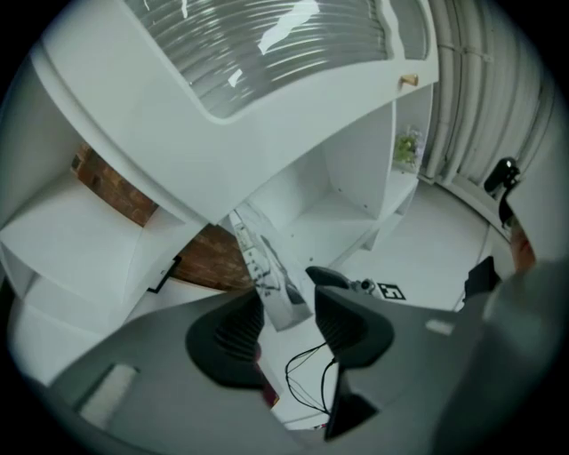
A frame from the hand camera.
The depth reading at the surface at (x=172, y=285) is 40.4 cm.
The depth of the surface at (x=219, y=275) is 61.9 cm.
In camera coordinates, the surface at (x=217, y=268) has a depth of 57.6 cm.
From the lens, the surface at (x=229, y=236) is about 48.0 cm away.
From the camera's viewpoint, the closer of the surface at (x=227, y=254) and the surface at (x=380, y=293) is the surface at (x=380, y=293).
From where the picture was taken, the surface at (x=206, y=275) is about 57.3 cm away.
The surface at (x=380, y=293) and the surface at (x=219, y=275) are 67.9 cm apart.
